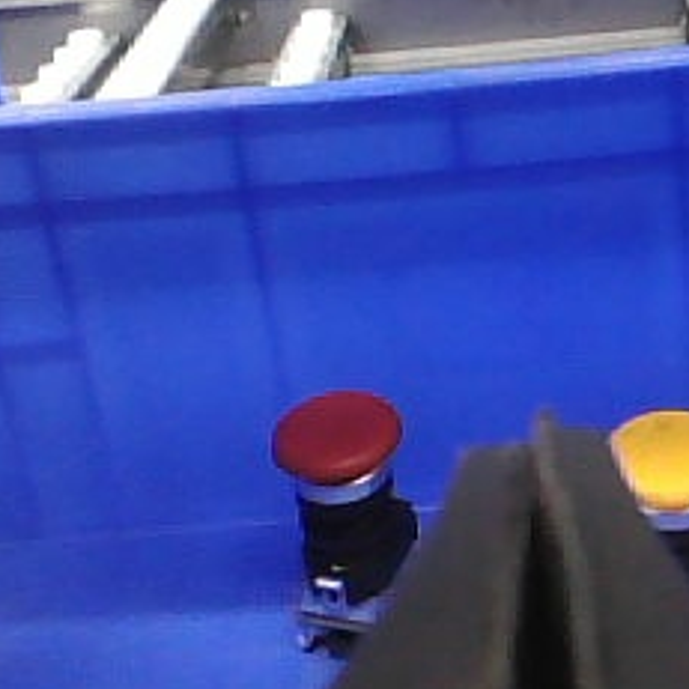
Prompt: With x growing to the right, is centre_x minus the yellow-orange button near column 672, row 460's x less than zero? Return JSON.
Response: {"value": "yes"}

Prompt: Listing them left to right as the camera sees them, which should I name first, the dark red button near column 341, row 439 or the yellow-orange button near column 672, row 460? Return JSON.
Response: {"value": "the dark red button"}

